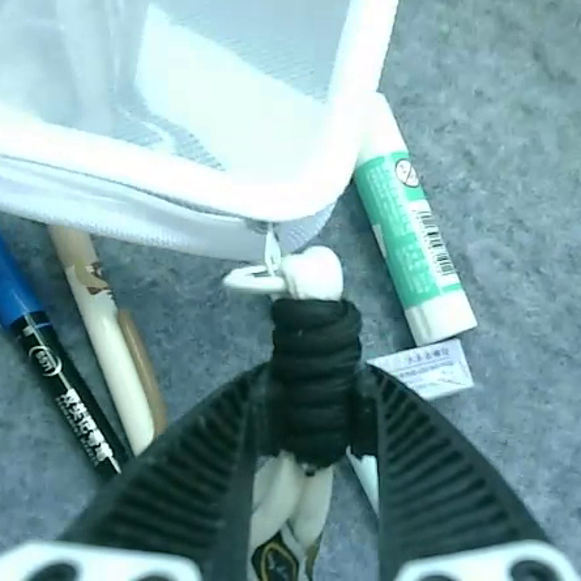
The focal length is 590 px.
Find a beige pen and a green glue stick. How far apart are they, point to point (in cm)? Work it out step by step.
Beige pen: at (107, 333), depth ≈ 18.4 cm
Green glue stick: at (413, 222), depth ≈ 18.1 cm
Difference in the image plane ≈ 10.1 cm
Depth difference = 18.4 - 18.1 = 0.3 cm
Straight-line distance = √(difference in the image plane² + depth difference²) = √(10.1² + 0.3²) = 10.1 cm
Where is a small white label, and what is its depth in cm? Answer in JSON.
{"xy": [426, 366], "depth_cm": 17.4}
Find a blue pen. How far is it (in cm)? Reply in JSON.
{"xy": [29, 333], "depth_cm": 18.2}
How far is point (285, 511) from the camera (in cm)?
12.3
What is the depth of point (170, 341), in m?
0.191
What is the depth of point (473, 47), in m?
0.209
